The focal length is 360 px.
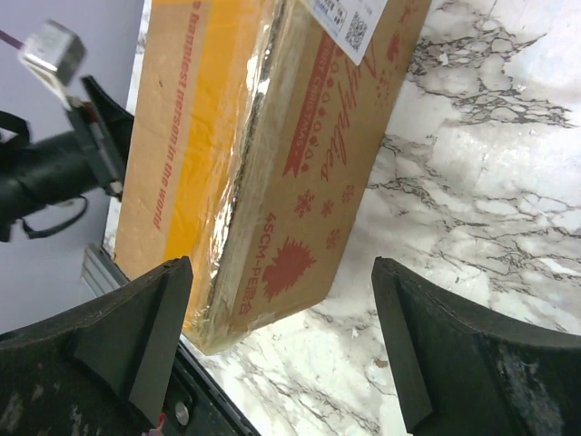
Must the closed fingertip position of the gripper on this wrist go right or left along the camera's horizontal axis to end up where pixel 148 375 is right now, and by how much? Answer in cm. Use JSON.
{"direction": "left", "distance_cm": 3.9}

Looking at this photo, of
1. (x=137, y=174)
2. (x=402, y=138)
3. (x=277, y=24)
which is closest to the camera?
(x=277, y=24)

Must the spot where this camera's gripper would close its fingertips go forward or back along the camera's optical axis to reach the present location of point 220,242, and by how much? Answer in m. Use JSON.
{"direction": "forward", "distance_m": 0.039}

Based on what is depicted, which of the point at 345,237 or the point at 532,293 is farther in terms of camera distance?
the point at 345,237

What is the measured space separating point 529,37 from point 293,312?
0.242 m

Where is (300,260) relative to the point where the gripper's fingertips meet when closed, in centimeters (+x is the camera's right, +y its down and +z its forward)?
(1.1, 0.8, 10.2)

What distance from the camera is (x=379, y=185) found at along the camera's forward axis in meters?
0.284

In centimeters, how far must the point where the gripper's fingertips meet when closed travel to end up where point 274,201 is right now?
5.9

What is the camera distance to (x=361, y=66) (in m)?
0.214

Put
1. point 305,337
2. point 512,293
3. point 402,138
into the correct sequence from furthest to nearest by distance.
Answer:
point 305,337
point 402,138
point 512,293

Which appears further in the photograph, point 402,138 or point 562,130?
point 402,138

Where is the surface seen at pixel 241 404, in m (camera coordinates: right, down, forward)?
(-0.060, 0.210, 0.403)

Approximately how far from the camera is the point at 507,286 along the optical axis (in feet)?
0.749

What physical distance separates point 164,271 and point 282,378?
276mm

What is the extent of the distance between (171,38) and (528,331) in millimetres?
229

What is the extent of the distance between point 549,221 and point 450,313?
17.5 cm

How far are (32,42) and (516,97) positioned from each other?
36.7 cm

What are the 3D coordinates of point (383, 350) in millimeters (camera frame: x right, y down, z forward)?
(73, 105, 286)

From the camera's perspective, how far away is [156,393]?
0.114 m

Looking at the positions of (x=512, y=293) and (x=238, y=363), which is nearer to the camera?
(x=512, y=293)

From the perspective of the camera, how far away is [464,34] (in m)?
0.239

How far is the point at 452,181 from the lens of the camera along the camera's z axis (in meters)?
0.248

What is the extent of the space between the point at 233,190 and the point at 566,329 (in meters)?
0.211

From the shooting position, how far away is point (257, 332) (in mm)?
381

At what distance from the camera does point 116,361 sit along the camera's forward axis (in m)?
0.090

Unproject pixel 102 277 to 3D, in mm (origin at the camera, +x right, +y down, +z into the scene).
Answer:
(-342, 102, 631)

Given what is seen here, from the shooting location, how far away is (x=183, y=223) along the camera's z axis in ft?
0.696
